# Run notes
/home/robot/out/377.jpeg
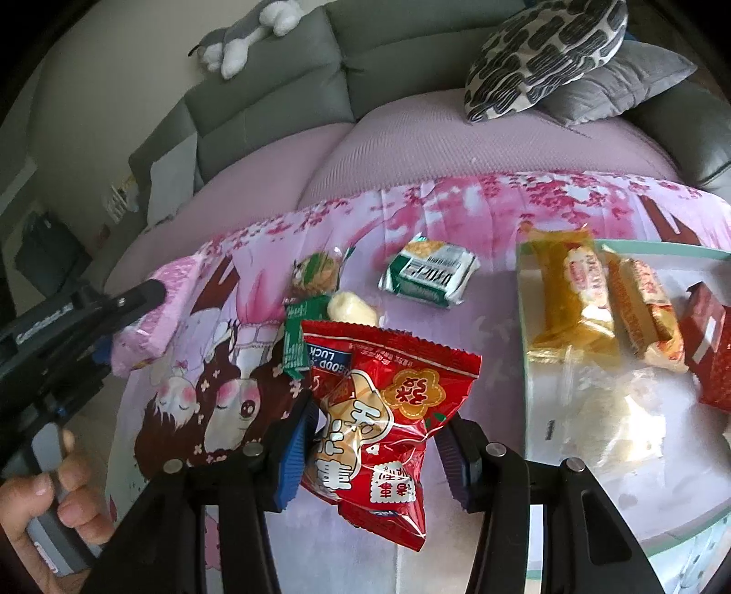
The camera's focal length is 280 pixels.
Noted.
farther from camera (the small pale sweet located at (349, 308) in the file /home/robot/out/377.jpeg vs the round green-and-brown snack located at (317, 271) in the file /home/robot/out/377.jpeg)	the round green-and-brown snack
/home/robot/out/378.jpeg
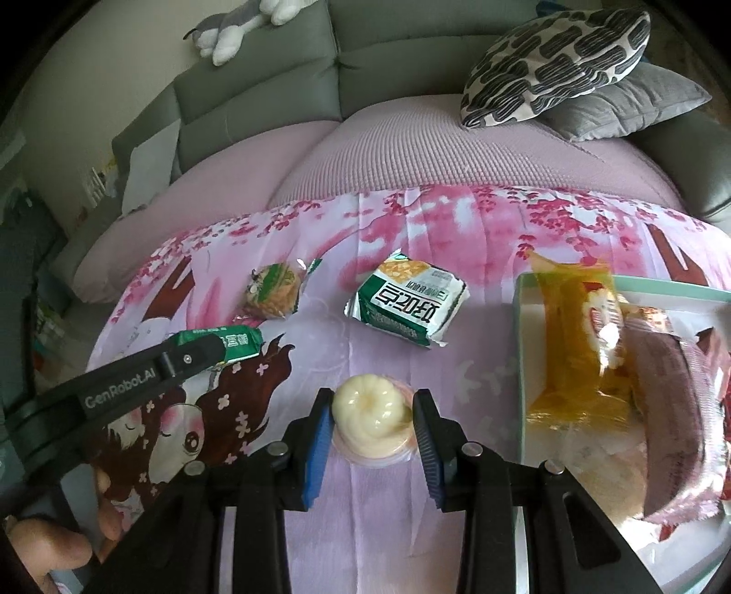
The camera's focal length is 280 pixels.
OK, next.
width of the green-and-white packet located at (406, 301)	0.065 m
